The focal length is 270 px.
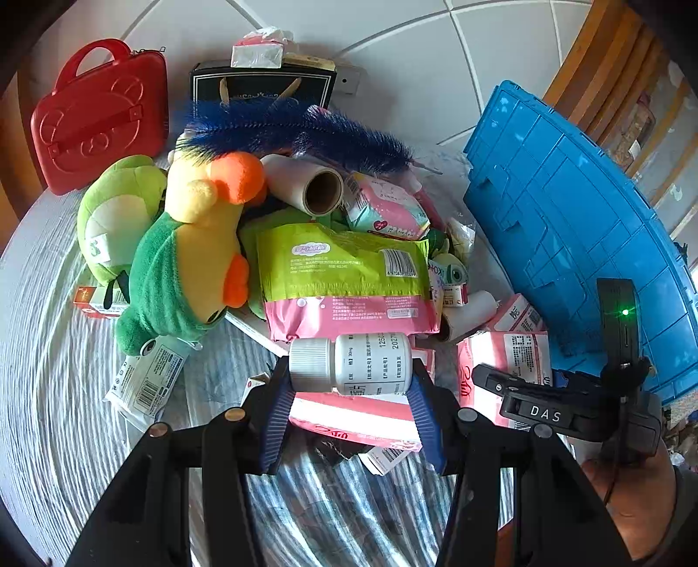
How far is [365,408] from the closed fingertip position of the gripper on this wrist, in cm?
8.0

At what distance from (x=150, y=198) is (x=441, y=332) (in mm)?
367

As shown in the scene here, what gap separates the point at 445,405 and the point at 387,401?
0.118 m

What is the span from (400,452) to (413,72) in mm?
799

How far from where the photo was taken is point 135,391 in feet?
0.618

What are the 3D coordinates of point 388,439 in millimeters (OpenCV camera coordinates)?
(32, 116, 192)

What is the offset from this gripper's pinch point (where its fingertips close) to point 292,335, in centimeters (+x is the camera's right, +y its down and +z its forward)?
(-4.4, -0.4, 7.7)

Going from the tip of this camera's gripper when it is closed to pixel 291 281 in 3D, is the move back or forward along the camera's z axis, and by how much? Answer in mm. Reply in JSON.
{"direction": "forward", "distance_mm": 75}

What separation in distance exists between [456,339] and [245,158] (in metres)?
0.330

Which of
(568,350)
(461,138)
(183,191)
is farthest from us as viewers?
(461,138)

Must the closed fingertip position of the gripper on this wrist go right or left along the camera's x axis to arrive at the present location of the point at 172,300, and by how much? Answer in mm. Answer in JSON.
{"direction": "left", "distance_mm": 120}

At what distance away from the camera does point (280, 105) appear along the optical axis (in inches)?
7.27

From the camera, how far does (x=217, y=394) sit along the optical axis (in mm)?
236

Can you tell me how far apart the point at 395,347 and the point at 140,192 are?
0.827 feet

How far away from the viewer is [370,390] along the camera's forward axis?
10.9 centimetres

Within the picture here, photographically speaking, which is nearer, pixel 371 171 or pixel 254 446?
pixel 254 446

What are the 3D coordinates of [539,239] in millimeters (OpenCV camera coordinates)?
(287, -84, 321)

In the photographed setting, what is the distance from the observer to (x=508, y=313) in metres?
0.328

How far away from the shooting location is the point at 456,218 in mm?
501

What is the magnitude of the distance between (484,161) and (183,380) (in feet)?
1.922

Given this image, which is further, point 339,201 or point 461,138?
point 461,138

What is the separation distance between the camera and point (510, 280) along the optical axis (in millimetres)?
430

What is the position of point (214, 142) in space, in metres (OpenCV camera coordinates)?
(-0.097, -0.111, 0.154)

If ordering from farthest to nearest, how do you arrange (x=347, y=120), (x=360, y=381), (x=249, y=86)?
1. (x=249, y=86)
2. (x=347, y=120)
3. (x=360, y=381)

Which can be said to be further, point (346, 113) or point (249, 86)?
point (346, 113)

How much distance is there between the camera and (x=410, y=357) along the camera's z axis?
0.351ft

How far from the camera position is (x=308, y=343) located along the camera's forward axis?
0.367 ft
